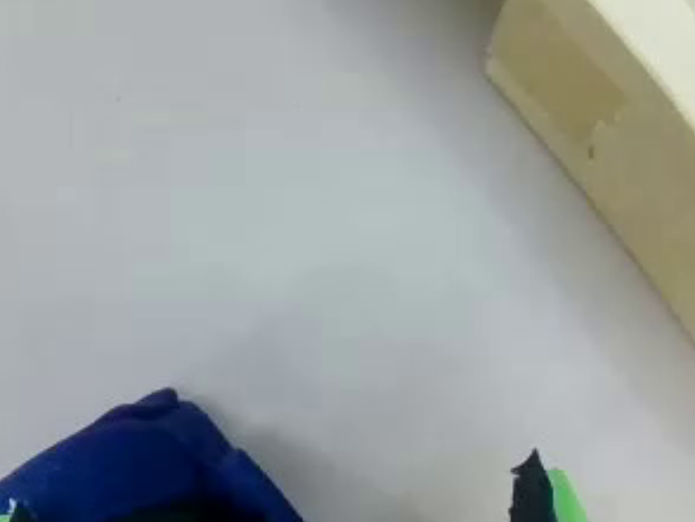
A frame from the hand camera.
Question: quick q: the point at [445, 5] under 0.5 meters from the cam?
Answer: yep

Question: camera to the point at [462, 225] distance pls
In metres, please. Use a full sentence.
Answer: From the lens, the point at [462, 225] is about 0.252 meters away.

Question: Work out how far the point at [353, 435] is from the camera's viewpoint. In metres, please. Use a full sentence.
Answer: The camera sees the point at [353, 435] at a depth of 0.245 meters.

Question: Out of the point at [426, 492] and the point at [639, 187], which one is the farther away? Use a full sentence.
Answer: Of the pair the point at [426, 492] and the point at [639, 187], the one farther out is the point at [426, 492].

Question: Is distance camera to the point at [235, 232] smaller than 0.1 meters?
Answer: nope

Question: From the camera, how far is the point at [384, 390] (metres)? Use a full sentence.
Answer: The distance between the lens and the point at [384, 390] is 0.246 meters.

